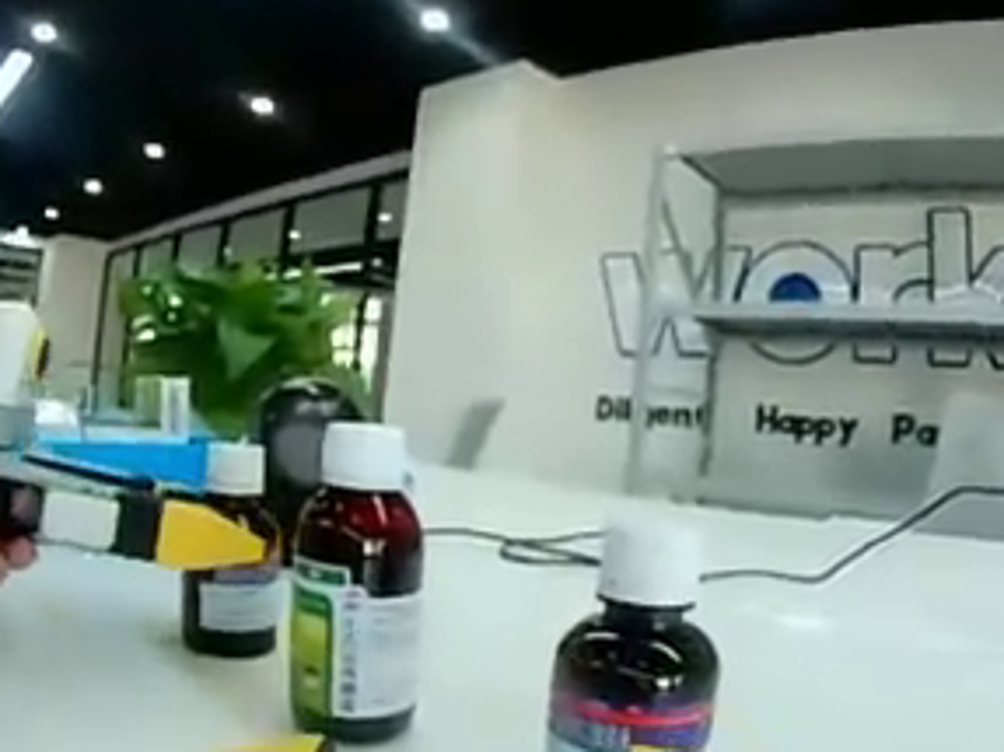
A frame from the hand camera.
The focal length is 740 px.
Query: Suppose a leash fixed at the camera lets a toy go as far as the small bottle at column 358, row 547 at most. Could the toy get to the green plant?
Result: no
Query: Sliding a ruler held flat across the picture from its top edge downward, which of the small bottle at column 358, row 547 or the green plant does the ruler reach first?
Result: the green plant
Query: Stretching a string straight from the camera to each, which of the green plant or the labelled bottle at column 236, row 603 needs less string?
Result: the labelled bottle
